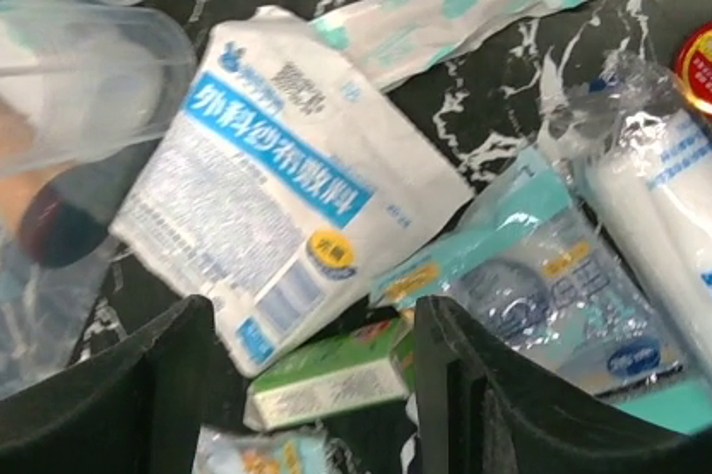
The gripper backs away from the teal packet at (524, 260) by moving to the left.
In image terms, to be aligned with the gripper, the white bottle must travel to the right.
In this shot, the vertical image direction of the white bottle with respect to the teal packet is up.
